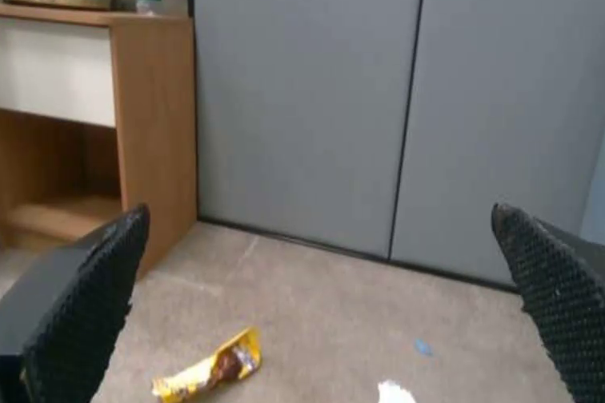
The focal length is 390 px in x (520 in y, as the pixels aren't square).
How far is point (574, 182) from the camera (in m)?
0.842
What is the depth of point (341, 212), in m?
1.043
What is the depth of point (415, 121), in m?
0.915
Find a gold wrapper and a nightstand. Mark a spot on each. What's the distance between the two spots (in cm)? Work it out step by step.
Gold wrapper: at (235, 361), depth ≈ 68.1 cm
Nightstand: at (83, 94), depth ≈ 79.5 cm
Offset in the image plane ≈ 49.5 cm
Depth offset = 79.5 - 68.1 = 11.4 cm
Straight-line distance = sqrt(offset in the image plane^2 + depth offset^2) = sqrt(49.5^2 + 11.4^2) = 50.8 cm
